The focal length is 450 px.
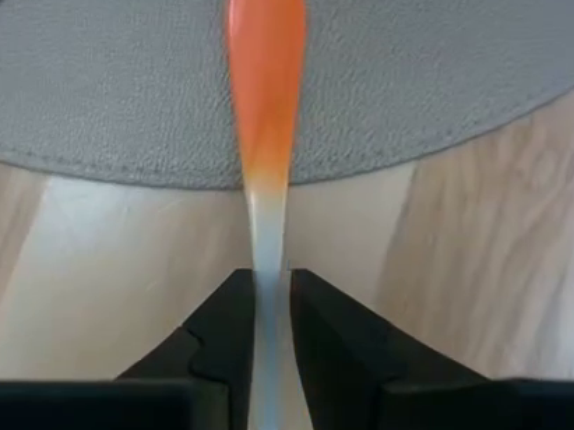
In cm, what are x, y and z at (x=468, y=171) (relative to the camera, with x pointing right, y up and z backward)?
(4.8, 1.2, -12.8)

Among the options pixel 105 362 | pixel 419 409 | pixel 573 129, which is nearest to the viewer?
pixel 419 409

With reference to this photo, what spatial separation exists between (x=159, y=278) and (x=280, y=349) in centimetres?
3.6

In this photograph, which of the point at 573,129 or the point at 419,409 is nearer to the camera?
the point at 419,409

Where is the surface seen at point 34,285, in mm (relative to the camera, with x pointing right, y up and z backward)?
(-64, -18, -108)

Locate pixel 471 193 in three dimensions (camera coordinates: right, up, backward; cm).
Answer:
(4.9, 0.6, -12.8)

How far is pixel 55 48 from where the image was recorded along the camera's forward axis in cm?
11.0

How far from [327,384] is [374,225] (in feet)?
0.176

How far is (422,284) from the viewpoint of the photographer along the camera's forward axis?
124 millimetres

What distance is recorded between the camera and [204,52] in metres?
0.117

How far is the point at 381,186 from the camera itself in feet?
0.409

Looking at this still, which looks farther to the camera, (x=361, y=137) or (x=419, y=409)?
(x=361, y=137)

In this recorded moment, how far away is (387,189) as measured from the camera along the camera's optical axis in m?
0.125

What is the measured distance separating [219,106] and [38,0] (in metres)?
0.054

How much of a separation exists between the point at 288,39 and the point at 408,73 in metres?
0.034

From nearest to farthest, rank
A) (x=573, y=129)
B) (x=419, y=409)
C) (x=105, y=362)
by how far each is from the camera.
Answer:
(x=419, y=409)
(x=105, y=362)
(x=573, y=129)

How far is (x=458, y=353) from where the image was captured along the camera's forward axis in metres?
0.125

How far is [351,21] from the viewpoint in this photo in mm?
124

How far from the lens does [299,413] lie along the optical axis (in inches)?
4.67

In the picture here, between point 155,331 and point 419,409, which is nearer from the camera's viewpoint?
point 419,409

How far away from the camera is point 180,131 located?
0.117m

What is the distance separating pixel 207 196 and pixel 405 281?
0.057 metres

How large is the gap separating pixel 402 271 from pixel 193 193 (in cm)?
5.9
